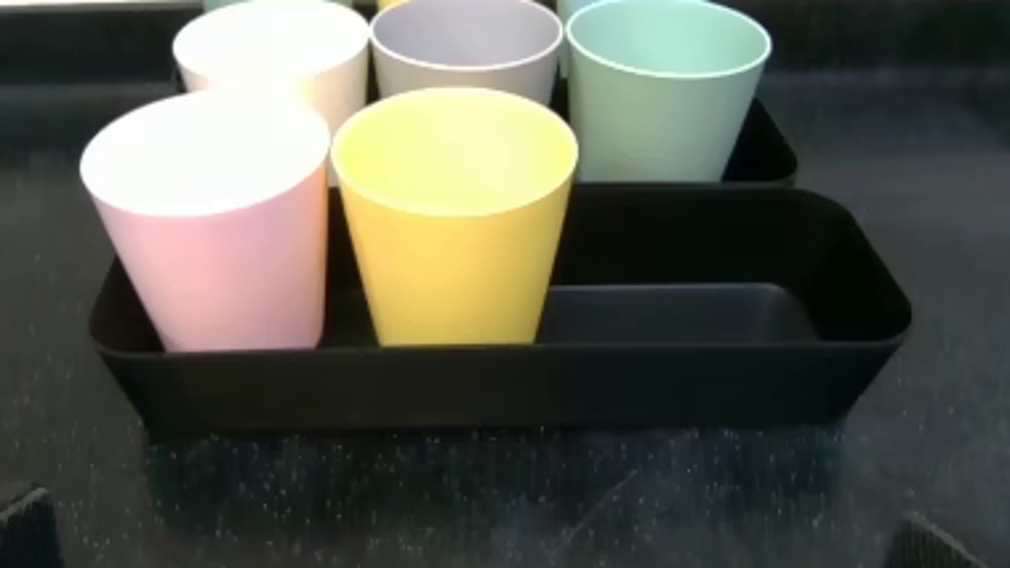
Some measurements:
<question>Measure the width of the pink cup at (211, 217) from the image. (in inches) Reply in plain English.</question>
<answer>To grasp the pink cup at (211, 217), the gripper must open about 2.6 in.</answer>
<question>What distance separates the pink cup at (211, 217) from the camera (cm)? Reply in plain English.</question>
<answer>The z-distance from the camera to the pink cup at (211, 217) is 24.1 cm.</answer>
